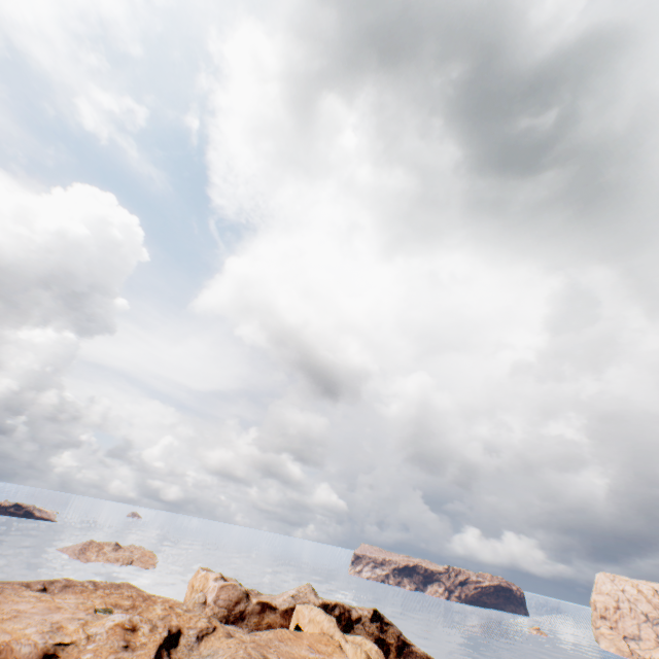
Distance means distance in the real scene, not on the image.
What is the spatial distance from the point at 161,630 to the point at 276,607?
1277 inches

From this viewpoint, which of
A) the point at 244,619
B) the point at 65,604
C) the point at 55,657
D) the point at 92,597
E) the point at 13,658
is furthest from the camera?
the point at 244,619

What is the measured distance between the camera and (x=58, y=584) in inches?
1827

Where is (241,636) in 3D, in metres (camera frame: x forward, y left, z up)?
(40.88, 10.92, -38.13)

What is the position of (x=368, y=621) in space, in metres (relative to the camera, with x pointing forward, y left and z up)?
(64.88, -7.60, -57.48)

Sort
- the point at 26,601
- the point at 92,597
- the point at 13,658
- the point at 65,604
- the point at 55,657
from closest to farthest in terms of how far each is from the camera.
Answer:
1. the point at 13,658
2. the point at 55,657
3. the point at 26,601
4. the point at 65,604
5. the point at 92,597

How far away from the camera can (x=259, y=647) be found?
31016mm

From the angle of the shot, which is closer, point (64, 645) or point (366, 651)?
point (64, 645)

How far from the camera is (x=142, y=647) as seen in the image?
96.7ft

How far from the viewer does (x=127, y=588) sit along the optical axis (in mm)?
54625

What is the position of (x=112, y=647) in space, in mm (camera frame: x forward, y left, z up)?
(27781, 18275, -26783)

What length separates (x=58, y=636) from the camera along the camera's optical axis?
91.5 feet

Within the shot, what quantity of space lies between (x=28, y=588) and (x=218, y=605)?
26.8 m

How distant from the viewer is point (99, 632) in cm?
2981

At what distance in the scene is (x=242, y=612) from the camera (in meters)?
54.6

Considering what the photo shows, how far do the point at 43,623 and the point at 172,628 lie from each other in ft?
37.1

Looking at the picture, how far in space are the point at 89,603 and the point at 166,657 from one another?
14.9 metres

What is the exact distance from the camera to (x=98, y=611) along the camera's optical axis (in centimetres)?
4250

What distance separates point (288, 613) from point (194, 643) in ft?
102

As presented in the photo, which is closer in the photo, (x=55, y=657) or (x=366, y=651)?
(x=55, y=657)

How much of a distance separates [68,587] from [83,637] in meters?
25.2

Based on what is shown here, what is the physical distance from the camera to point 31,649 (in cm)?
2523

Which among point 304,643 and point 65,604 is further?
point 304,643
